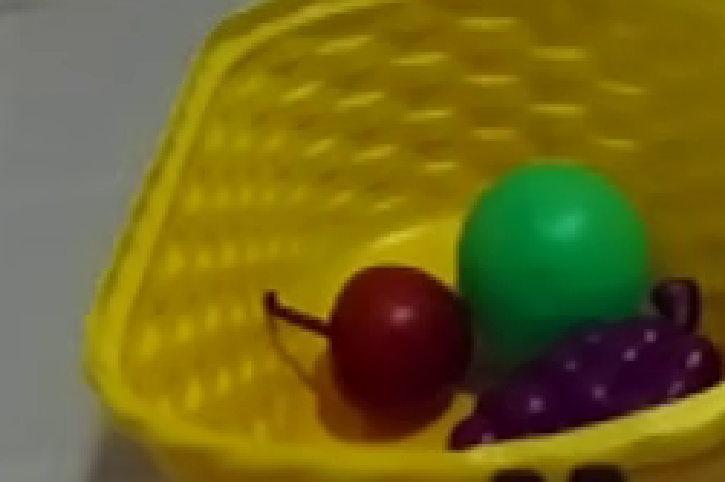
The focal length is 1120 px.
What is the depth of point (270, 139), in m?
0.39
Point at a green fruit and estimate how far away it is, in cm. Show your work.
Position in the image: (550, 255)
Endpoints: (461, 289), (636, 214)
Size in the image = √((636 − 461)² + (289 − 214)²) = 190 px
True size ≈ 6.4 cm
Depth = focal length × true size / size in the image = 1120 × 6.4 / 190 = 37.7 cm
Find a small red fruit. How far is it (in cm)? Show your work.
Position in the image: (397, 336)
Endpoints: (332, 371), (440, 280)
Size in the image = √((440 − 332)² + (371 − 280)²) = 141 px
True size ≈ 4.8 cm
Depth = focal length × true size / size in the image = 1120 × 4.8 / 141 = 38.1 cm
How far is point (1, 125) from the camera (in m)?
0.60
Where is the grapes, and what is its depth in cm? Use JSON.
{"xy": [590, 376], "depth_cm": 31.9}
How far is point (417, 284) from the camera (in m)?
0.38
